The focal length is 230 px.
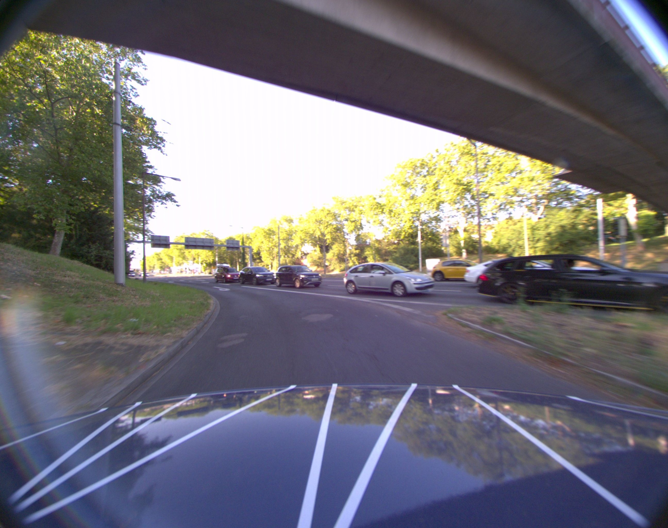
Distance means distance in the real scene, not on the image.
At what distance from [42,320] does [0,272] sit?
170 inches

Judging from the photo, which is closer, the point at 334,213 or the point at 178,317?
the point at 178,317

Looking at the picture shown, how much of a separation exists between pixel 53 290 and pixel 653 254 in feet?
167

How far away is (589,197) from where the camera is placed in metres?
34.9

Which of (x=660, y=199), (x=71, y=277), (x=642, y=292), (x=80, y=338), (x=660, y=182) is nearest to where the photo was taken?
(x=80, y=338)

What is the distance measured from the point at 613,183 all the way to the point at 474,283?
1493 centimetres

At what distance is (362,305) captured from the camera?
8.65m

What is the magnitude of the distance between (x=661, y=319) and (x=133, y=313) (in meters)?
12.7

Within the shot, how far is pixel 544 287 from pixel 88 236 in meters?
29.6

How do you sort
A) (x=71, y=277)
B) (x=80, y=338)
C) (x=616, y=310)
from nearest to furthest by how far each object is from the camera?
1. (x=80, y=338)
2. (x=616, y=310)
3. (x=71, y=277)

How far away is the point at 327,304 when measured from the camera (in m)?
9.30

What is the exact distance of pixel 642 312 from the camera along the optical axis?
5122 mm

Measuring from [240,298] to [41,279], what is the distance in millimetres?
6753

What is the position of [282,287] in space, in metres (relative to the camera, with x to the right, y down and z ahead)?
(-3.94, 1.56, 17.35)

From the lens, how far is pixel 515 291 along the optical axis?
266 inches

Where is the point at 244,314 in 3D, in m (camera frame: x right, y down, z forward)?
(-3.20, 1.67, 8.27)

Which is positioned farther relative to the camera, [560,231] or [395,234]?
[395,234]

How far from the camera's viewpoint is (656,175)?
13905mm

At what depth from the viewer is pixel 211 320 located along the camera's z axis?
7486 mm

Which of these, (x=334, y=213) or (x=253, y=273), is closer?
(x=253, y=273)

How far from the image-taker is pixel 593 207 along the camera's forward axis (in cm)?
3439

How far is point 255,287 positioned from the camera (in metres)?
18.6

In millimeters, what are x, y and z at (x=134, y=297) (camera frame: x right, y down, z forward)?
(-8167, 1236, 9553)
